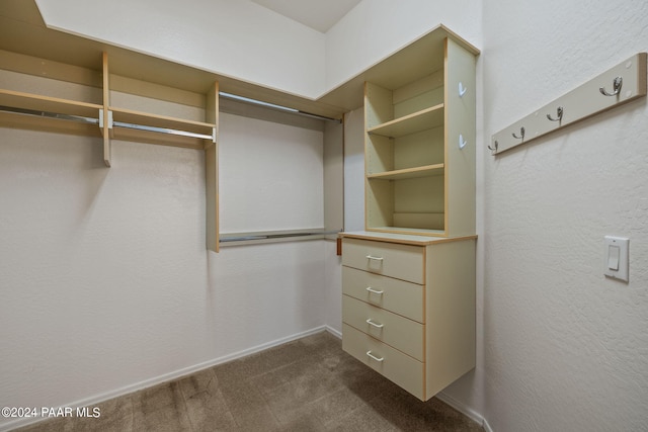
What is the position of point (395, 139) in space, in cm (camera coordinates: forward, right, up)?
(204, 53, 57)

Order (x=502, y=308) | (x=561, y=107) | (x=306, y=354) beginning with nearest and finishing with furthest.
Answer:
1. (x=561, y=107)
2. (x=502, y=308)
3. (x=306, y=354)

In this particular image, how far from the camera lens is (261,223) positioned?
247 cm

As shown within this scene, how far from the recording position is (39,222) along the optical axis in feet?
5.36

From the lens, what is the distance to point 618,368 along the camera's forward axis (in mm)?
779

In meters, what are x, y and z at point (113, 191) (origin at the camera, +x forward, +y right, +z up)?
(1.83, -1.40, 0.16)

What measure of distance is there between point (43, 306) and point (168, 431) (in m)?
1.05

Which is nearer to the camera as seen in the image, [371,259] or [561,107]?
[561,107]

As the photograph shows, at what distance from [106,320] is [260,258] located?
1.12 m

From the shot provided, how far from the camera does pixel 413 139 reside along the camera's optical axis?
1.90m

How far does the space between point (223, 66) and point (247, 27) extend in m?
0.43

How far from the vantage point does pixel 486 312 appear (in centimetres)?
151

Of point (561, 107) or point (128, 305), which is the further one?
point (128, 305)

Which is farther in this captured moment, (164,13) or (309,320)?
(309,320)

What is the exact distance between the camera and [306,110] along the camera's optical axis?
8.07 ft

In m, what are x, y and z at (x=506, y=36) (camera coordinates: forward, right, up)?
(1.31, 0.87, 0.85)

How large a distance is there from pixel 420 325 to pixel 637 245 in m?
0.82

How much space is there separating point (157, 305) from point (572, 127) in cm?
248

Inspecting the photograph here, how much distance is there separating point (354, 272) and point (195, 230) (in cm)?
129

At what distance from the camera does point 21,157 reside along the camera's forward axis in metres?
1.59

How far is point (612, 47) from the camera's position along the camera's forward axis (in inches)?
31.3

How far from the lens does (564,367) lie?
975 mm

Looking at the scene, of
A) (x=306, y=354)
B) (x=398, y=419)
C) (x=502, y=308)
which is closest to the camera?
(x=502, y=308)
